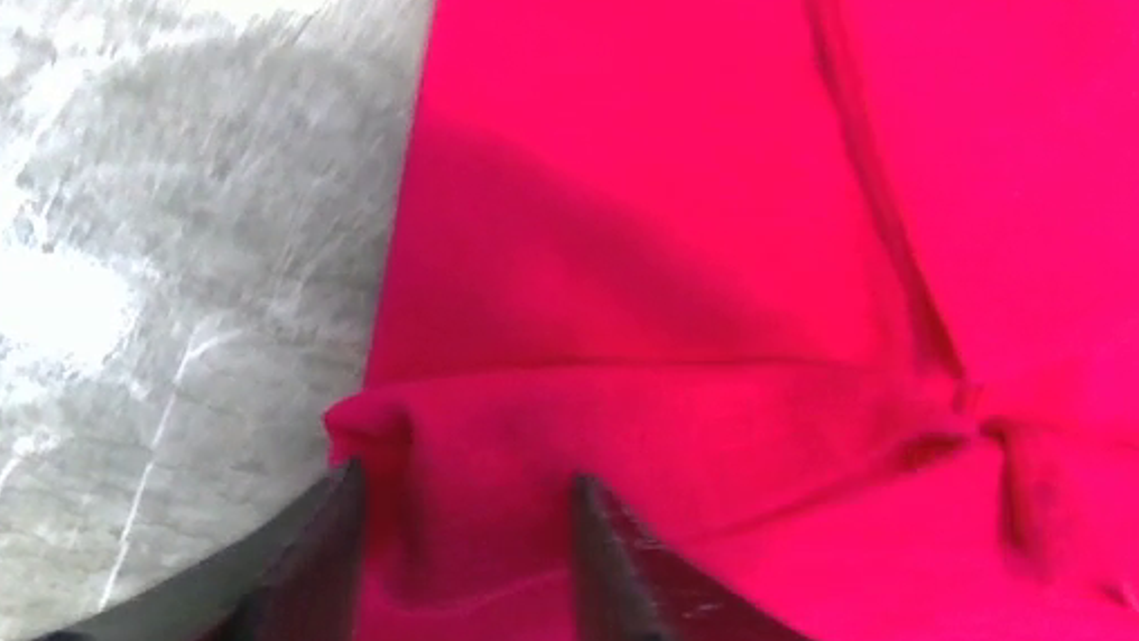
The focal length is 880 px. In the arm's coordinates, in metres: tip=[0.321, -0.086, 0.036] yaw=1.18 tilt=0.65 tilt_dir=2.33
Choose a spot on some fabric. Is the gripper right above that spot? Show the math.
Fabric: at (810, 223)
Where the gripper would land: (453, 468)
Error right in the picture ≈ 0.073 m
Error up in the picture ≈ 0.041 m
Picture right, in the arm's axes = (cos(yaw), sin(yaw)) = (cos(1.18), sin(1.18)) = (0.381, 0.925)
Picture up, in the arm's axes = (-sin(yaw), cos(yaw)) = (-0.925, 0.381)
Move = error right × picture right + error up × picture up = 0.073 × (0.381, 0.925) + 0.041 × (-0.925, 0.381) = (-0.010, 0.083) m
New position = tip + move = (0.321, -0.086) + (-0.010, 0.083) = (0.311, -0.003) m
Distance to move = √((-0.010)² + 0.083²) = 0.084 m
Lined up (within 0.02 m)? 0.084 ≥ 0.02, so no
